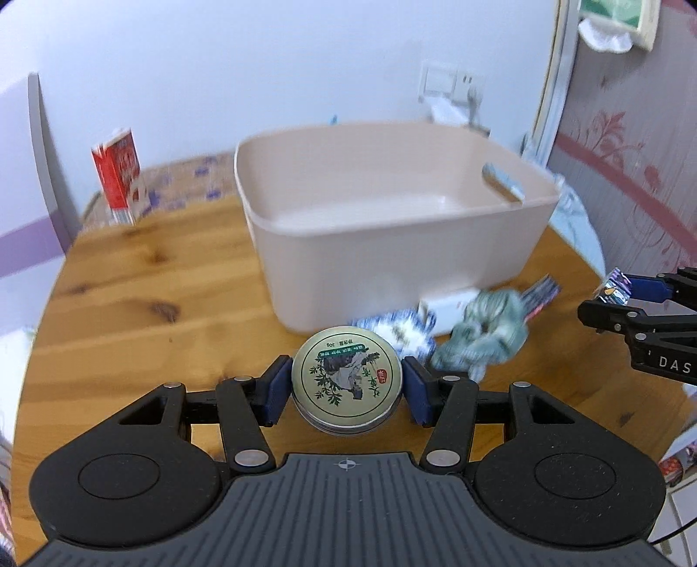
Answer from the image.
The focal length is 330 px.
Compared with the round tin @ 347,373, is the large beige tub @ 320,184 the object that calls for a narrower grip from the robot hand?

No.

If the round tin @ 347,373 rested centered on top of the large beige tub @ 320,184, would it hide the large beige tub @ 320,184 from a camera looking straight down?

No.

